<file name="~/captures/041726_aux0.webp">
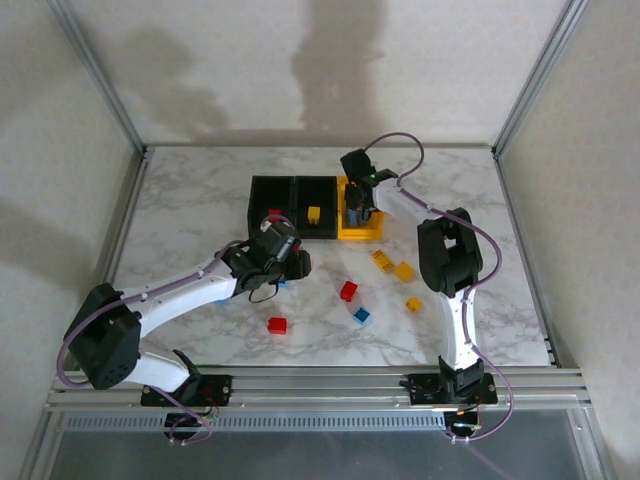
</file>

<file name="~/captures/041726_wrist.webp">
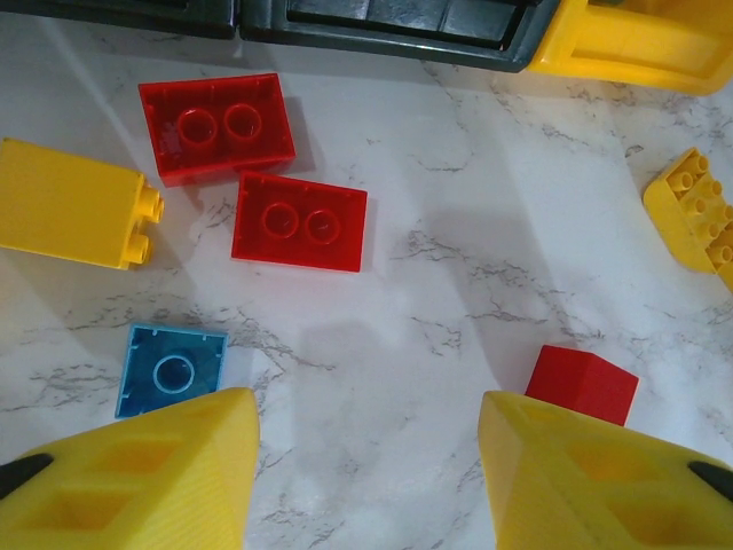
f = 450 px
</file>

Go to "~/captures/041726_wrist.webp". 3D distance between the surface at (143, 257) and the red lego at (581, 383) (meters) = 0.18
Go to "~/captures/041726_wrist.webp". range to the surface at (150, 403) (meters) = 0.15
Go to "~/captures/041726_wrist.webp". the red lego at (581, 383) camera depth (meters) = 0.20
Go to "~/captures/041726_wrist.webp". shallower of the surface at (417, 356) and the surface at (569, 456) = surface at (569, 456)
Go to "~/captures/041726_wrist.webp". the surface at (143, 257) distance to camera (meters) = 0.15
